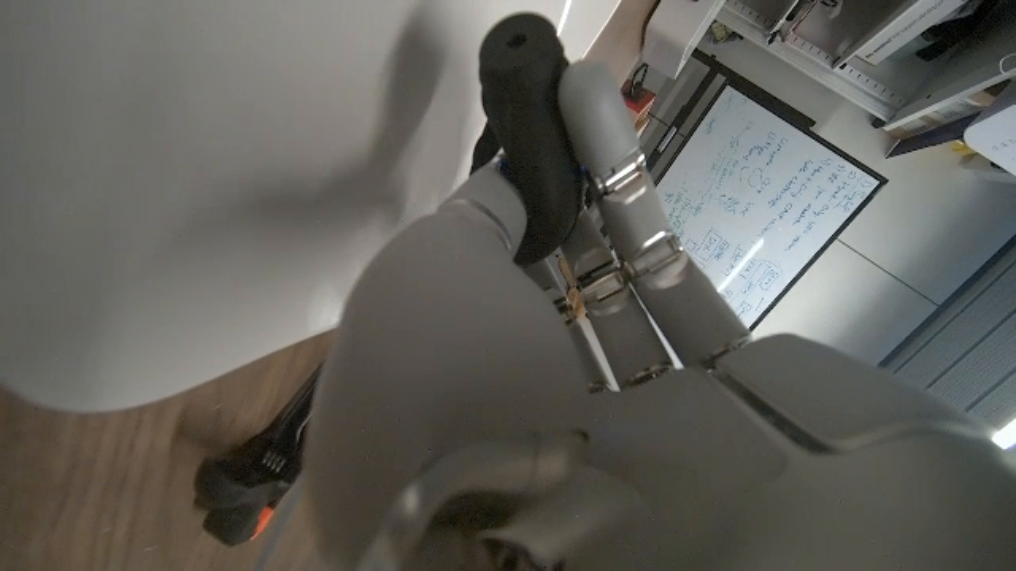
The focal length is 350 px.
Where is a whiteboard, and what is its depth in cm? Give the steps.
Position in the image: (764, 192)
Opposite edges: (690, 139), (817, 254)
Apparent span = √((817 − 690)² + (254 − 139)²) = 171 px
Real span ≈ 75.8 cm
Distance from the camera = focal length × real span ÷ apparent span = 350 × 75.8 ÷ 171 = 155.1 cm
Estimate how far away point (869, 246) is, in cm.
175.7
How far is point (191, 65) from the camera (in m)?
0.066
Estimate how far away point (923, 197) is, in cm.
165.9
